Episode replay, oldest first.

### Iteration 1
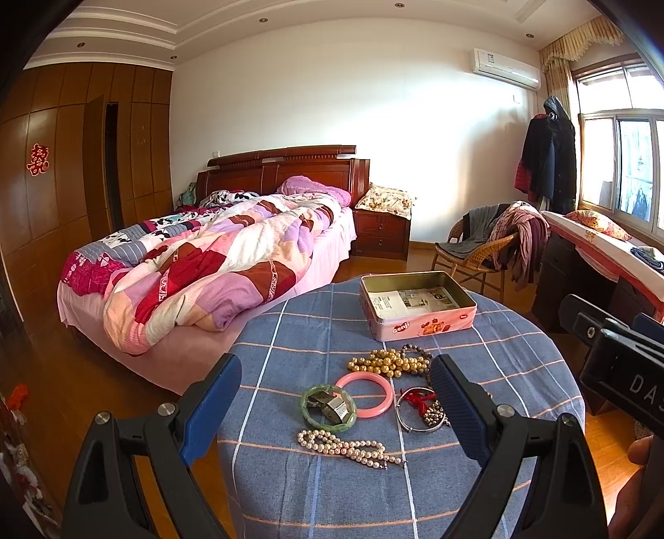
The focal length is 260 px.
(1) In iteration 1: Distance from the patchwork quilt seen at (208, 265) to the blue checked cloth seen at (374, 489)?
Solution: 0.91 m.
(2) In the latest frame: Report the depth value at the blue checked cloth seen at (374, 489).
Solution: 0.19 m.

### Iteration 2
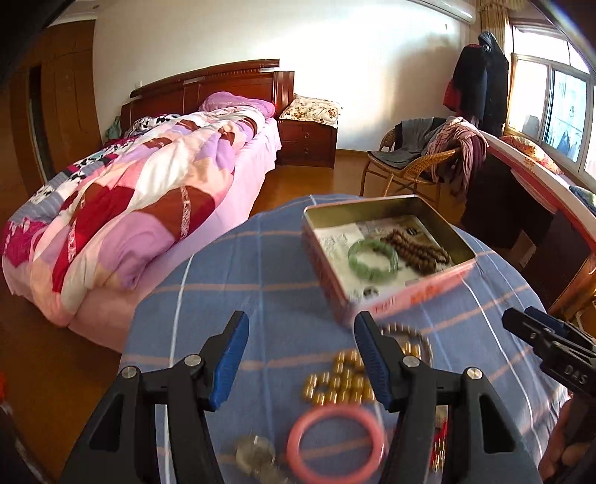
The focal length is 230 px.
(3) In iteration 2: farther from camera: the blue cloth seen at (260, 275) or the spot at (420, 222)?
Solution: The spot at (420, 222).
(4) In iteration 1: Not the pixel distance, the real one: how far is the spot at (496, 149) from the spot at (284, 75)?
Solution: 2.41 m.
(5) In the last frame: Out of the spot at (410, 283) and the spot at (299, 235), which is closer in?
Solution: The spot at (410, 283).
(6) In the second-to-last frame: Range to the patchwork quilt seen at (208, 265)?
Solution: 0.88 m.
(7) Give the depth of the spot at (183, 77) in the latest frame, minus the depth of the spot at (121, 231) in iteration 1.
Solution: 0.21 m.
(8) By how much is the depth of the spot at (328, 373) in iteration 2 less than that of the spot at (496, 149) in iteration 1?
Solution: 1.81 m.
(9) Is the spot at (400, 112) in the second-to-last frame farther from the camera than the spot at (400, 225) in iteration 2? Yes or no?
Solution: Yes.
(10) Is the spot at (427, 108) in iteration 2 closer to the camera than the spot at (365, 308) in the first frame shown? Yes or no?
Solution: No.
